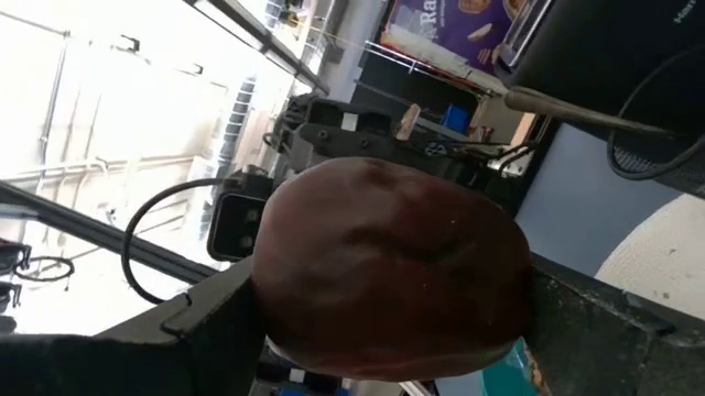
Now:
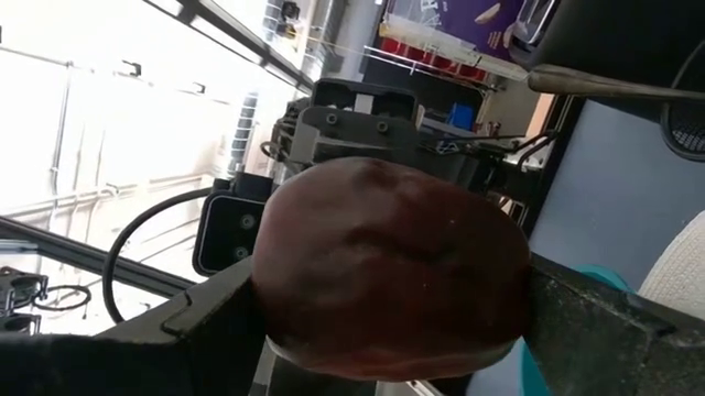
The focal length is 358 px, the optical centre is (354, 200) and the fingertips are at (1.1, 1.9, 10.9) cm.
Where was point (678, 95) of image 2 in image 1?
[621, 123]
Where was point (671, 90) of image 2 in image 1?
[617, 119]
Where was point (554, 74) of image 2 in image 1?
[527, 95]
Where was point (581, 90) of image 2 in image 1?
[548, 111]
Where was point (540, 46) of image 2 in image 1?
[517, 70]
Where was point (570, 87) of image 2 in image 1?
[538, 107]
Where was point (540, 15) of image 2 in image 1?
[520, 43]
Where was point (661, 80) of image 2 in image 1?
[612, 109]
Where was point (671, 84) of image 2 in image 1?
[618, 113]
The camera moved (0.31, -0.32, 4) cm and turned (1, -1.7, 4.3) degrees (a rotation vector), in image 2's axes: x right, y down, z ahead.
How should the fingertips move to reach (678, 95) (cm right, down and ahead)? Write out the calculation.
Match in image 1: (621, 123)
Lens distortion: small
Without the rotation = (621, 123) rotated by (-1, 1.7, -4.3) degrees = (630, 107)
Parallax in x = 630 - 678 = -48 px
Pixels from centre = 630 - 354 = 276 px
Depth = (focal length * move right - pixels from centre * move ahead) / parallax = (358 * 0.31 - 276 * 4) / (-48) = (110.98 - 1104) / (-48) = -993.02 / (-48) = 20.7 cm
Right of the camera ~ 18.9 cm
Down from the camera ~ -6.1 cm
Offset = (right, down, depth) - fingertips = (18.9, -6.1, 20.7) - (1.1, 1.9, 10.9) = (17.8, -8.0, 9.8) cm
Between the fingers? no
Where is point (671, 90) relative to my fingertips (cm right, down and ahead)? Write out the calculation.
Match in image 1: (617, 119)
Lens distortion: small
Without the rotation = (617, 119) rotated by (-1, 1.7, -4.3) degrees = (626, 104)
Parallax in x = 626 - 671 = -45 px
Pixels from centre = 626 - 354 = 272 px
Depth = (focal length * move right - pixels from centre * move ahead) / parallax = (358 * 0.31 - 272 * 4) / (-45) = (110.98 - 1088) / (-45) = -977.02 / (-45) = 21.7 cm
Right of the camera ~ 19.4 cm
Down from the camera ~ -6.8 cm
Offset = (right, down, depth) - fingertips = (19.4, -6.8, 21.7) - (1.1, 1.9, 10.9) = (18.3, -8.7, 10.8) cm
Between the fingers? no
